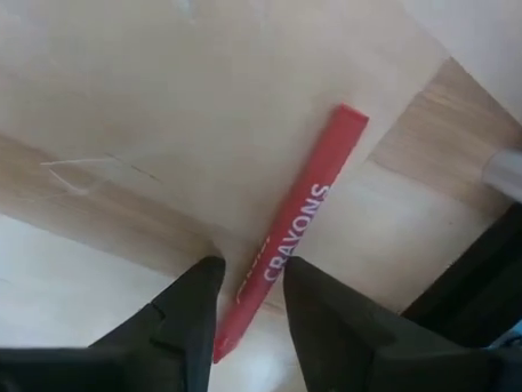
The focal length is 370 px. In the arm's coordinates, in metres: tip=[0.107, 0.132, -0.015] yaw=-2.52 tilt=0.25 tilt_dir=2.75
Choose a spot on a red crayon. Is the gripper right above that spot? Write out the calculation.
Red crayon: pixel (299, 223)
Spot straight below the gripper: (250, 272)
Offset right in the image ~ 0.013 m
Offset up in the image ~ 0.016 m
Image right, in the arm's axes = (cos(yaw), sin(yaw)) = (cos(-2.52), sin(-2.52)) = (-0.813, -0.582)
Image up, in the arm's axes = (-sin(yaw), cos(yaw)) = (0.582, -0.813)
Move = offset right * image right + offset up * image up = 0.013 * (-0.813, -0.582) + 0.016 * (0.582, -0.813) = (-0.001, -0.021) m
Goal = tip + move = (0.107, 0.132) + (-0.001, -0.021) = (0.106, 0.111) m
Length of the move = sqrt((-0.001)**2 + (-0.021)**2) = 0.021 m
Lined up (within 0.02 m)? 0.021 >= 0.02, so no
